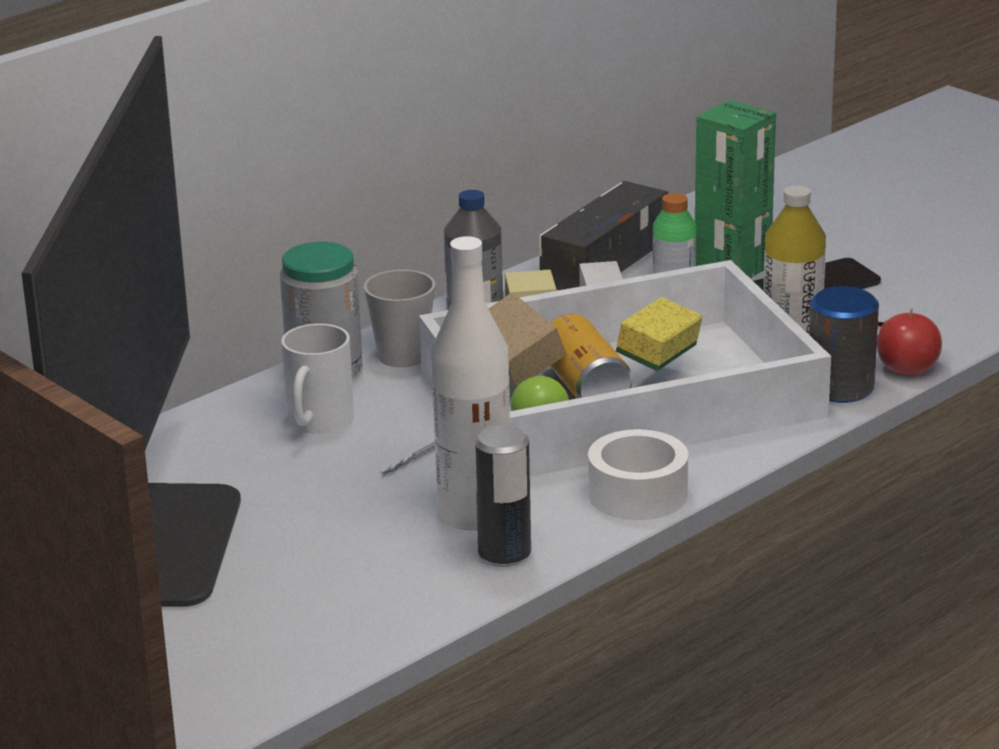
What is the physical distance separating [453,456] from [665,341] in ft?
1.090

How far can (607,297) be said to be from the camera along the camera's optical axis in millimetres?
2759

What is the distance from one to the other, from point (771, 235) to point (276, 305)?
66.7cm

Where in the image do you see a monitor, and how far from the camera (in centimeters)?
(129, 313), 233.1 centimeters

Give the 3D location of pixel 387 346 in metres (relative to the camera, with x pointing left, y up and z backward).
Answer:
(0.127, 0.032, -2.740)

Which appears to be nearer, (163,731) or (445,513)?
(163,731)

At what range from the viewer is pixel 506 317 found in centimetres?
265.8

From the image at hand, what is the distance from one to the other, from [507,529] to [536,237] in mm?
1033

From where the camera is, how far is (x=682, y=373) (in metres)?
2.718

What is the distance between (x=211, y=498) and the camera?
2485 millimetres

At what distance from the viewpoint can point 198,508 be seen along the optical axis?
2.468m

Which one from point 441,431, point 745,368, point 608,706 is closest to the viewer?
point 441,431

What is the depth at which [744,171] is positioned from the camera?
9.362 ft

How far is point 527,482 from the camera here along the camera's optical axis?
2.344 meters

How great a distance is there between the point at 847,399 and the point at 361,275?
29.48 inches

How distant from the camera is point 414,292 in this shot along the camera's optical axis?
9.099ft

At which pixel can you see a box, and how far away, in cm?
(602, 233), 290.1 cm

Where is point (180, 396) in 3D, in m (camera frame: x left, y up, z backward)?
(0.393, -0.027, -2.979)

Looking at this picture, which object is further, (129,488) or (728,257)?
(728,257)
